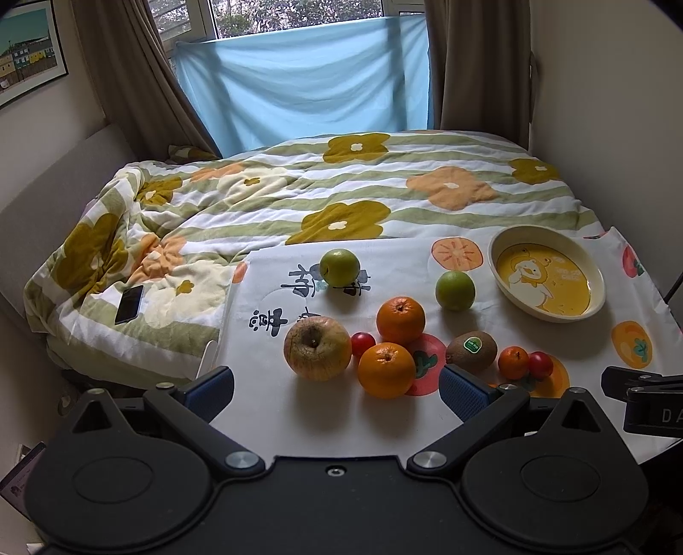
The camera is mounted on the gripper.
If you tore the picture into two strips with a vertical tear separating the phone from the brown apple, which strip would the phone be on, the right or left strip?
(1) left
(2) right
1
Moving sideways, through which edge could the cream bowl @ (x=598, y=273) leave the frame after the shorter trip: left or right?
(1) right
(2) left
1
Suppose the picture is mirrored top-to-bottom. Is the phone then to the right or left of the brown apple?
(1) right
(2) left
2
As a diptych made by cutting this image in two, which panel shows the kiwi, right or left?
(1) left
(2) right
2
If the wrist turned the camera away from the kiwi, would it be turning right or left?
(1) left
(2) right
1
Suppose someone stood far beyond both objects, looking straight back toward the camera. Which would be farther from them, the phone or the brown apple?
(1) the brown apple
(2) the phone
1
